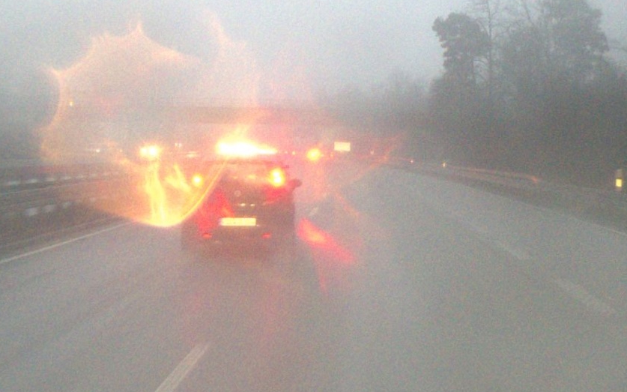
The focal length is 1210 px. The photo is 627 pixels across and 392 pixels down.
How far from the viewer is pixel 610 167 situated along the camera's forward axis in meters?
30.3

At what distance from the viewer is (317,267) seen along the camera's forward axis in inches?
646

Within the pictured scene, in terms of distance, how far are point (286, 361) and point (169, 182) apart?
7491mm

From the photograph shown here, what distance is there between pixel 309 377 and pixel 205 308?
26.3 feet

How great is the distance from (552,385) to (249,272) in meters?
8.66

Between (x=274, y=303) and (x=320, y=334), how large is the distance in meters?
6.39

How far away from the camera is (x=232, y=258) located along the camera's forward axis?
1637 centimetres

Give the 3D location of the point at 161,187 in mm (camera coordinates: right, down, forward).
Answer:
(-2017, -117, 16268)

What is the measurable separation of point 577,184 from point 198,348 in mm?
22398

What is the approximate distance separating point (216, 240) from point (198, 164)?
3.31 ft

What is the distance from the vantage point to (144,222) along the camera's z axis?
53.0 feet

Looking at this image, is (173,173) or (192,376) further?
(173,173)

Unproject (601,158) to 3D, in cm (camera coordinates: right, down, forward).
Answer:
(731, -89, 3034)

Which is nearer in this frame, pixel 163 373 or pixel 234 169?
pixel 163 373

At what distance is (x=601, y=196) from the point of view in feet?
99.5

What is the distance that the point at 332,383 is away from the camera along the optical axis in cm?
795

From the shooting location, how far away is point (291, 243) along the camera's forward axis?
16.3 metres

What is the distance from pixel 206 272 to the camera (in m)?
16.4

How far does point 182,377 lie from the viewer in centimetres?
827

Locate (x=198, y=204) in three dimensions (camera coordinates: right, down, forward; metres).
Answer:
(-1.53, 0.11, 16.37)

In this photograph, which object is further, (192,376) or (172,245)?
(172,245)
